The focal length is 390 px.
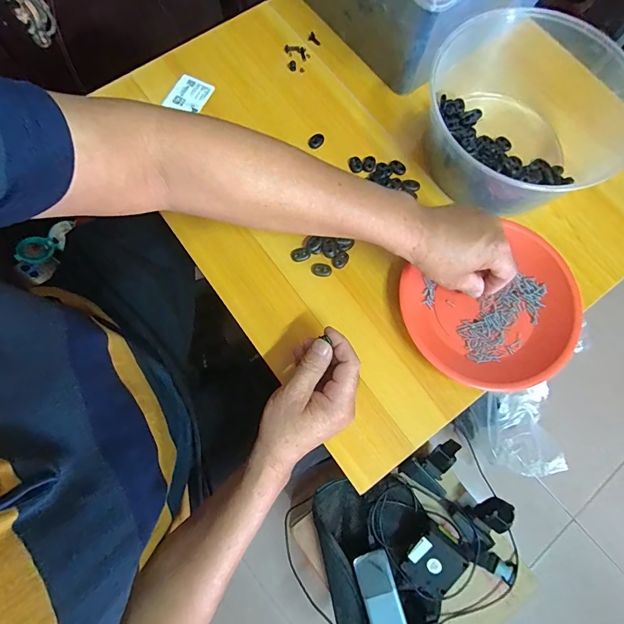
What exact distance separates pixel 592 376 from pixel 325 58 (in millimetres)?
1084

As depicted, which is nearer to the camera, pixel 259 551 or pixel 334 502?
pixel 334 502

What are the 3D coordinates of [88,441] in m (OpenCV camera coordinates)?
(-0.167, 0.097, 0.291)

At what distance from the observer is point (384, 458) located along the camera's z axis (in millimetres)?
408

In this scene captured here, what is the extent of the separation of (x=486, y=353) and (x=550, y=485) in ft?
2.435

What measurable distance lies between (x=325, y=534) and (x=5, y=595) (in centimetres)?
51.4

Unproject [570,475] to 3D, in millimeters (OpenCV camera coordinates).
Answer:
(626, 396, 944)

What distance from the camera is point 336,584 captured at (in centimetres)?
59.6

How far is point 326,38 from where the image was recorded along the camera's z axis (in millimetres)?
555

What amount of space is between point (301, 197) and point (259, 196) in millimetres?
34

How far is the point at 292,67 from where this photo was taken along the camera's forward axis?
53.8 centimetres

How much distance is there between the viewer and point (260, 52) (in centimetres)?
53.5

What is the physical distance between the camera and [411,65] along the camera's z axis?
1.578ft

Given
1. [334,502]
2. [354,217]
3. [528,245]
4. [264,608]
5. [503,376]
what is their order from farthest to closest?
[264,608], [334,502], [528,245], [503,376], [354,217]

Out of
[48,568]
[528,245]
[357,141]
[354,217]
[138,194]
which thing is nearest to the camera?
[48,568]

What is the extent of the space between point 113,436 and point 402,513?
500 millimetres

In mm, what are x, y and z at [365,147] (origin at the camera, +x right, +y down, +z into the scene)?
(70, -215, 510)

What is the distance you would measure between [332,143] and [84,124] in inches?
13.12

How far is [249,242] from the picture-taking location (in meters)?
0.451

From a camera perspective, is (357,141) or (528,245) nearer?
(528,245)

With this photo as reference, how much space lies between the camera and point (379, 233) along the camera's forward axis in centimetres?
34.0

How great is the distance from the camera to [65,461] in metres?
0.261

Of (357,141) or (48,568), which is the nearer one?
(48,568)
